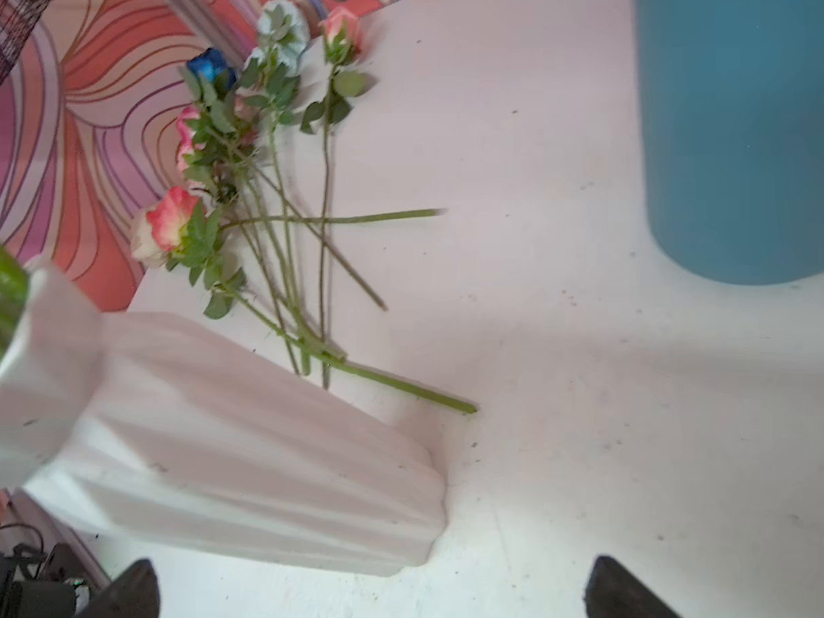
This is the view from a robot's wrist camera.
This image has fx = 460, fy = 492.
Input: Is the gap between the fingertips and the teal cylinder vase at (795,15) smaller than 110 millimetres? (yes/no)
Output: No
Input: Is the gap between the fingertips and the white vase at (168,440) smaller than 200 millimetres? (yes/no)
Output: Yes
